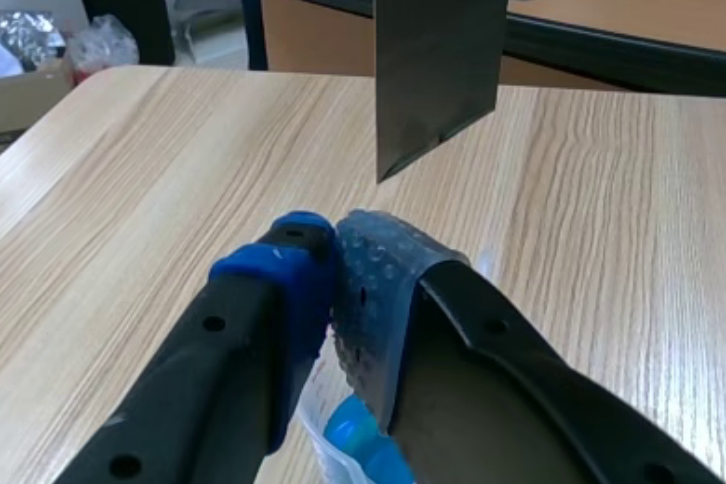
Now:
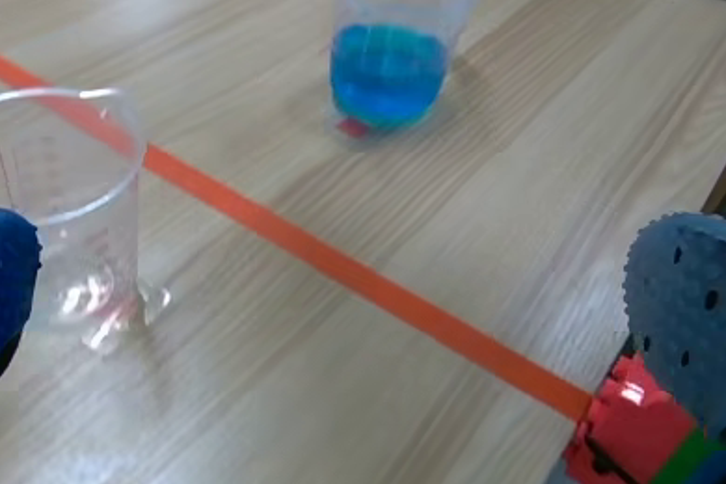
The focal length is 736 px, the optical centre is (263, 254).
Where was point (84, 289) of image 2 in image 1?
out of view
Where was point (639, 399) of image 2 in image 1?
out of view
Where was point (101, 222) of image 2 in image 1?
out of view
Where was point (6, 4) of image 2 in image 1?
out of view
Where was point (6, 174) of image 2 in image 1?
out of view
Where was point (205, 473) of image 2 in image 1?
out of view
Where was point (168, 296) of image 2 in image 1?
out of view
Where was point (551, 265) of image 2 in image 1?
out of view
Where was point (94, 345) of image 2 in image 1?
out of view
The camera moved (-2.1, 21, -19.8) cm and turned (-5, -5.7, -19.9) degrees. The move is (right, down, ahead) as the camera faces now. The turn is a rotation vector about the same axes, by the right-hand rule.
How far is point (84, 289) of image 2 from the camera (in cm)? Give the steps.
Match in image 1: out of view, so can't triangulate
Estimated depth ~ 32.2 cm
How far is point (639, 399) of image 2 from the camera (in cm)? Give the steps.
Match in image 1: out of view, so can't triangulate
Estimated depth ~ 29.4 cm
